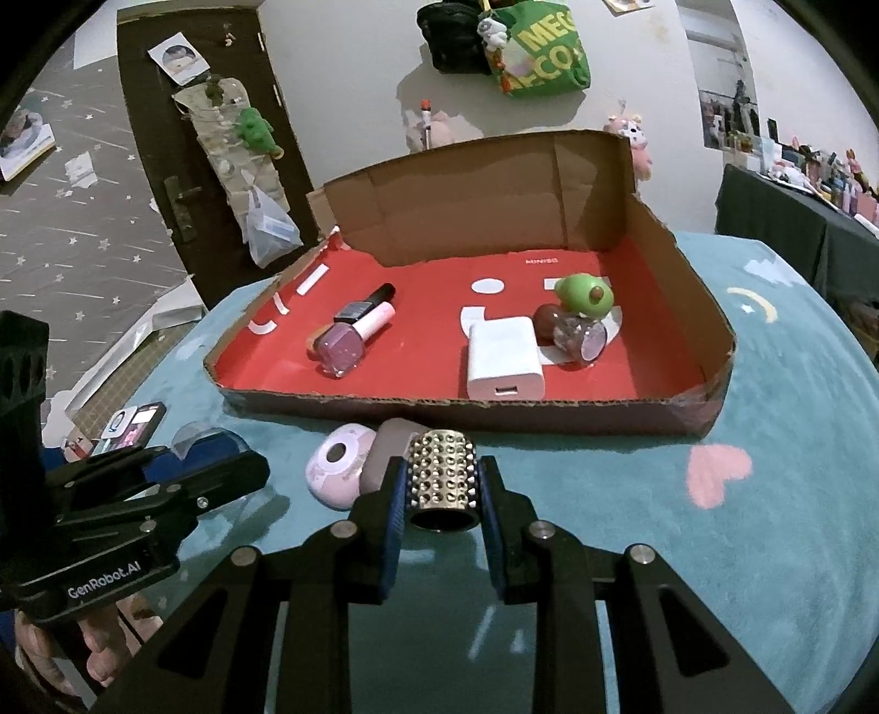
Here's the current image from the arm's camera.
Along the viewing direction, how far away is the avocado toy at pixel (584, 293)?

21.6 centimetres

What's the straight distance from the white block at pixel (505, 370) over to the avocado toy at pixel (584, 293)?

8.8 centimetres

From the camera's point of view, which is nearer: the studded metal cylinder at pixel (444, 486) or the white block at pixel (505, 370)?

the studded metal cylinder

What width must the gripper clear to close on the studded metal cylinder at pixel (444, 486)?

2.3 centimetres

